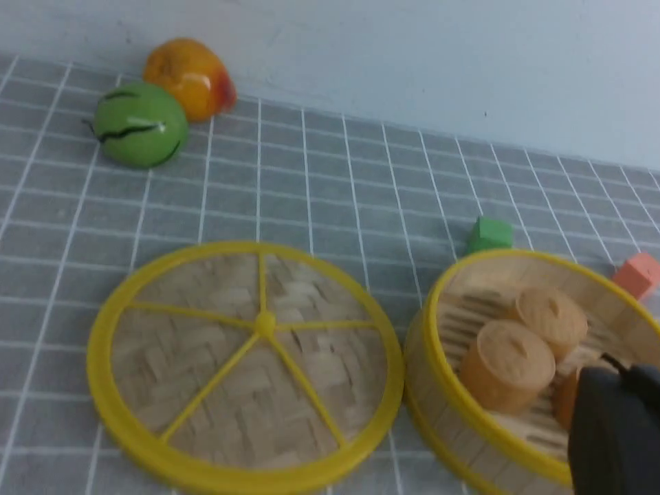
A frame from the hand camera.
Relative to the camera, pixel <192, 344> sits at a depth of 42.3 cm.
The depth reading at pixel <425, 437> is 44.5 cm.
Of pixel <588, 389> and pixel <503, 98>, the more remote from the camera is pixel <503, 98>.
